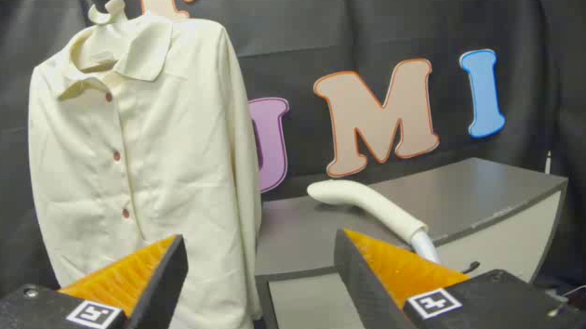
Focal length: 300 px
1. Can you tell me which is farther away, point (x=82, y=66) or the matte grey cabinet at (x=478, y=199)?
matte grey cabinet at (x=478, y=199)
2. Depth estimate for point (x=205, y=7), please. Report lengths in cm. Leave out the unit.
65.9
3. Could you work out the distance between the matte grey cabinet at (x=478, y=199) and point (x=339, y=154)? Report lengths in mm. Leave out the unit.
397
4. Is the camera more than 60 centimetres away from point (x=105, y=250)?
no
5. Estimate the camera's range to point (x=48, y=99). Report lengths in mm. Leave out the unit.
372
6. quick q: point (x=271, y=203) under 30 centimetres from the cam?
no
